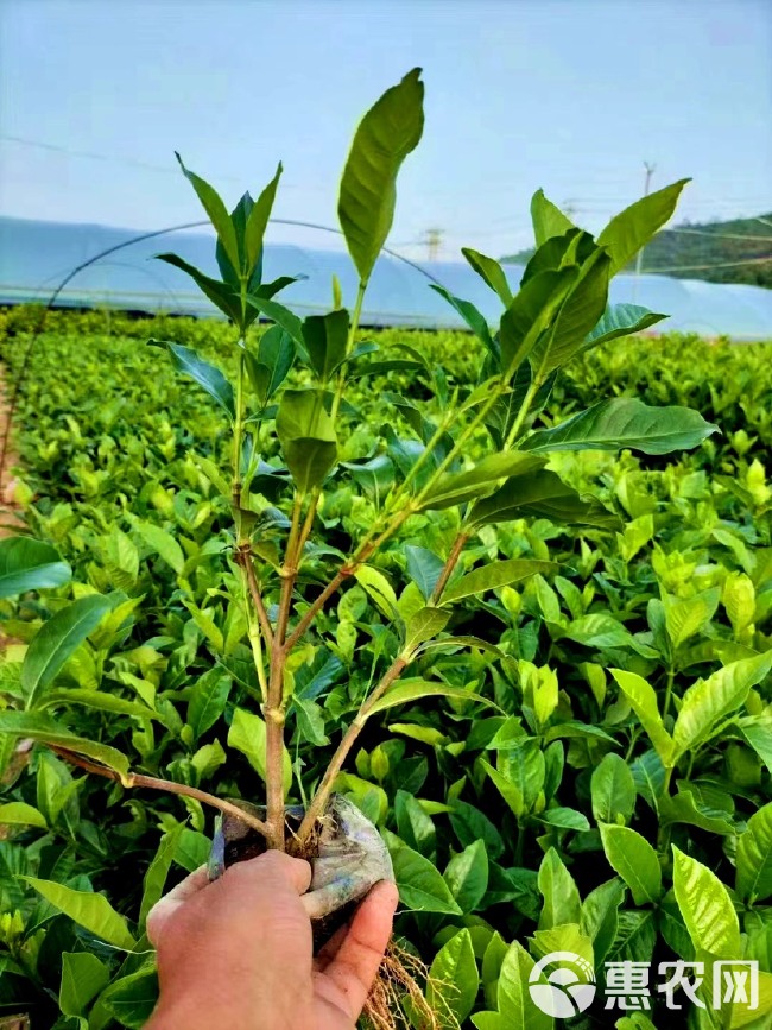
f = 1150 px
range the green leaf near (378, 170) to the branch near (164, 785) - 0.291 meters
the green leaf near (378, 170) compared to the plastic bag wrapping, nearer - the green leaf
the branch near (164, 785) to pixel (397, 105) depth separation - 0.102 meters
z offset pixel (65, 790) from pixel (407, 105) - 0.283 meters
